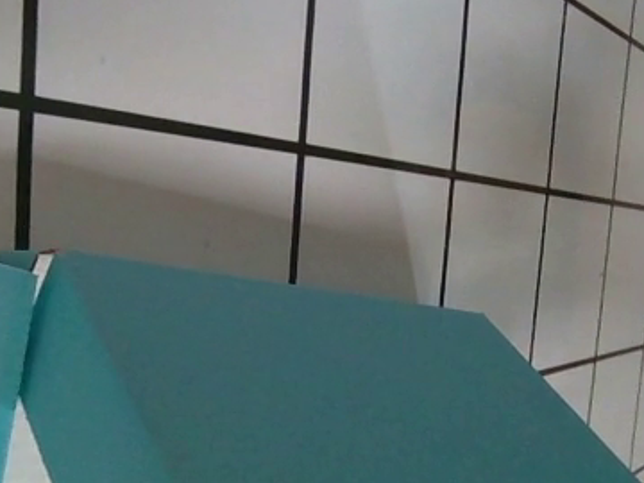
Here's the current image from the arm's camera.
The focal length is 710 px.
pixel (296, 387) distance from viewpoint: 16 centimeters
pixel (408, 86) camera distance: 29 centimeters
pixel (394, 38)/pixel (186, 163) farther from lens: Pixel (394, 38)
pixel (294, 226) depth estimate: 24 centimeters
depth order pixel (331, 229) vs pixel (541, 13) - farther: Pixel (541, 13)
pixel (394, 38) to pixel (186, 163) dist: 11 centimeters
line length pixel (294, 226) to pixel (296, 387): 9 centimeters
